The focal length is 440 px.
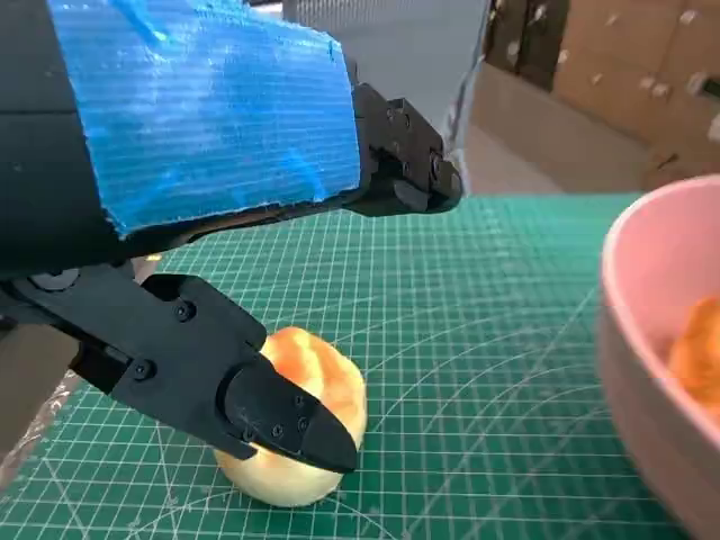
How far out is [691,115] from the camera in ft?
4.920

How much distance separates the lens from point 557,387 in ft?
0.742

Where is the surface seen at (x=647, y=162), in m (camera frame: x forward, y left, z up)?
(1.735, -1.146, 0.438)

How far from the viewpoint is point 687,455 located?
0.383ft

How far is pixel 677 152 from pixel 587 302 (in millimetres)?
1698

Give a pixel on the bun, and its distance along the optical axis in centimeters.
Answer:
[282, 479], 16.3 centimeters

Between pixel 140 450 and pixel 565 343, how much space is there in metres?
0.230

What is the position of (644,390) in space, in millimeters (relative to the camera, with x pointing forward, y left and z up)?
(128, -83, -35)

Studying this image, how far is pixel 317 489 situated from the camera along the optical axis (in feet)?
0.560

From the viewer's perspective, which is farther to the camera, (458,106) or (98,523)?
(458,106)

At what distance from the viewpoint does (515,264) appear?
305 mm

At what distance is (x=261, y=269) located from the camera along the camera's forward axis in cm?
31.6

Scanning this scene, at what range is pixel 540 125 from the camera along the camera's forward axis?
6.845ft

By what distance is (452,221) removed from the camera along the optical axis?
35.0 cm

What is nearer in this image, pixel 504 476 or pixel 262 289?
pixel 504 476

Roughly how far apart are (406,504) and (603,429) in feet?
0.330

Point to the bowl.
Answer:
(647,336)

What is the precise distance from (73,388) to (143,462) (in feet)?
0.235

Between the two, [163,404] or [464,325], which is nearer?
[163,404]
